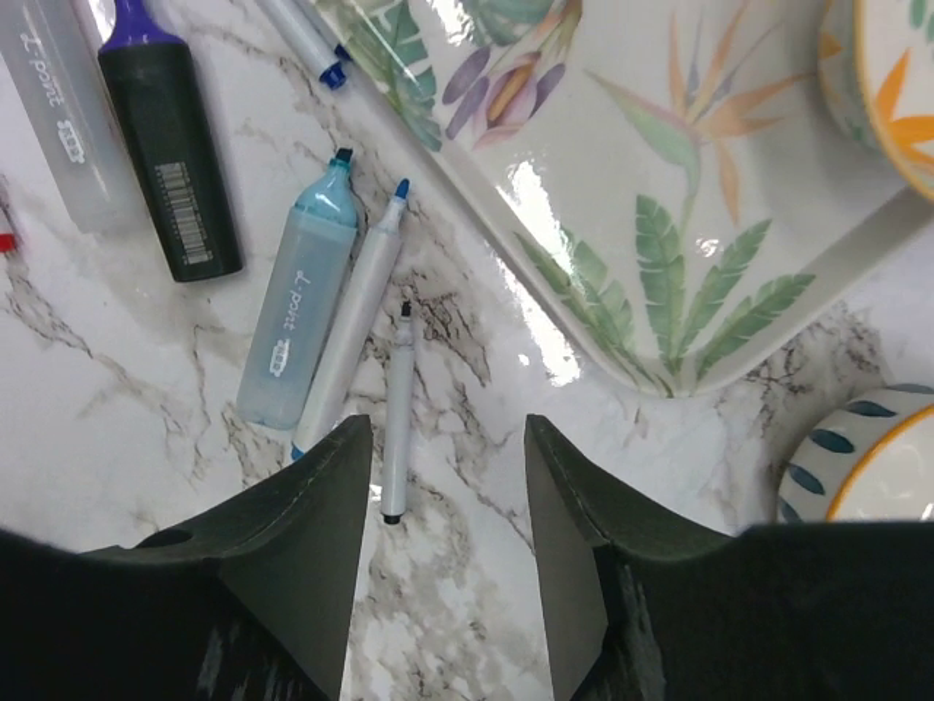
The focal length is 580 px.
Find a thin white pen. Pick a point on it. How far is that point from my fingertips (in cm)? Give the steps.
Where the fingertips would meet: at (447, 429), depth ≈ 14.9 cm
Thin white pen: at (400, 383), depth ≈ 21.6 cm
Forward = object depth − fingertip depth = 21.6 − 14.9 = 6.7 cm
Right of the fingertips ≈ -2.0 cm
Down from the fingertips ≈ -0.8 cm
Total distance = √(forward² + right² + down²) = √(6.7² + (-2.0)² + (-0.8)²) = 7.0 cm
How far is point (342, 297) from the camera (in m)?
0.208
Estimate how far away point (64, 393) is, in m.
0.211
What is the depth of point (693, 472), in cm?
24.5
